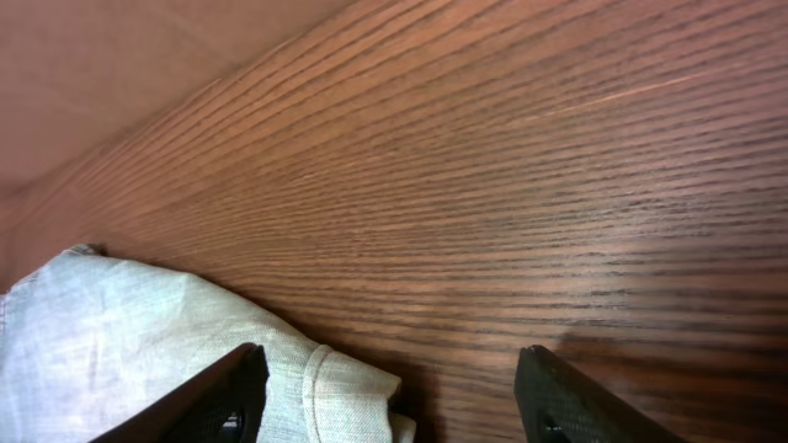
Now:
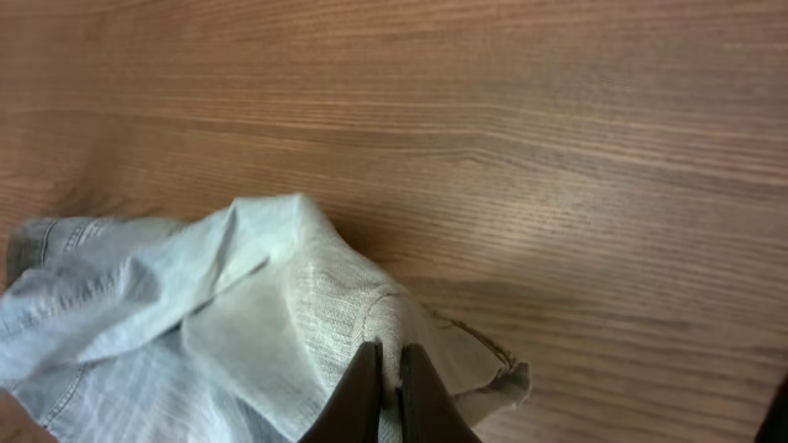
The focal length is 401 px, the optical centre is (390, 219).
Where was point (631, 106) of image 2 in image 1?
[403, 254]
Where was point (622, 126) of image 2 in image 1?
[397, 289]
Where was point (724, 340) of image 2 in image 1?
out of view
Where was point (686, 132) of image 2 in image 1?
[485, 287]
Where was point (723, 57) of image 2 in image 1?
[508, 146]
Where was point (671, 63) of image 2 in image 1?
[441, 173]
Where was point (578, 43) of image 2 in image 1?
[330, 171]
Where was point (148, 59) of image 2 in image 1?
[29, 268]
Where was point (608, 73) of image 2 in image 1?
[368, 206]
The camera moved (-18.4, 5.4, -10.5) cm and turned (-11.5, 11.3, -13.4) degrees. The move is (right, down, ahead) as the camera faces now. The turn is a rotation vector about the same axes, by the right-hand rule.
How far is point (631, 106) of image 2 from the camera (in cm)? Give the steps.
In image 1: (403, 254)
Lens distortion: small
Corrected for the turn = (403, 254) rotated by (11.5, -11.3, 13.4) degrees = (325, 166)
Parallax in x = 325 - 631 = -306 px
Pixels from centre = 325 - 390 = -65 px
Depth = (focal length × move right - pixels from centre × move ahead) / parallax = (401 × (-18.4) - (-65) × (-10.5)) / (-306) = (-7378.4 - 682.5) / (-306) = -8060.9 / (-306) = 26.3 cm
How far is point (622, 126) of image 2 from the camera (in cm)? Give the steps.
In image 1: (397, 289)
Lens distortion: small
Corrected for the turn = (397, 289) rotated by (11.5, -11.3, 13.4) degrees = (311, 199)
Parallax in x = 311 - 622 = -311 px
Pixels from centre = 311 - 390 = -79 px
Depth = (focal length × move right - pixels from centre × move ahead) / parallax = (401 × (-18.4) - (-79) × (-10.5)) / (-311) = (-7378.4 - 829.5) / (-311) = -8207.9 / (-311) = 26.4 cm
